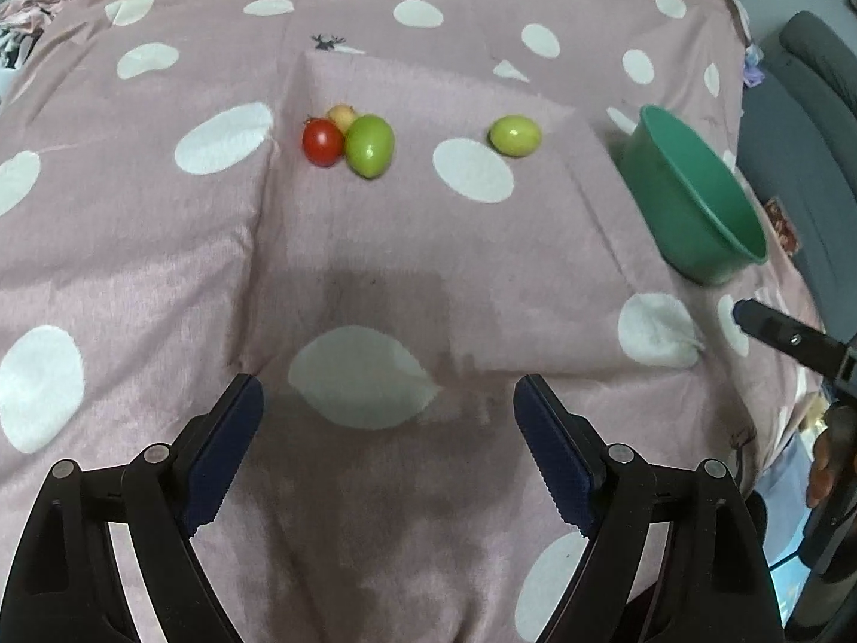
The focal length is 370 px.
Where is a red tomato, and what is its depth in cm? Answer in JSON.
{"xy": [323, 142], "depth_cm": 22.0}
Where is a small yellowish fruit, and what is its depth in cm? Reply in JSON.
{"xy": [341, 116], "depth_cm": 23.8}
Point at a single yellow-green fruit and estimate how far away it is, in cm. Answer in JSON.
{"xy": [515, 136], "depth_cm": 27.3}
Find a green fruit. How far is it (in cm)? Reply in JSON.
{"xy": [370, 146], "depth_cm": 22.0}
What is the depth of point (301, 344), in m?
0.170
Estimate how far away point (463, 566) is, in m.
0.115
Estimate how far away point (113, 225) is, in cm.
17.3
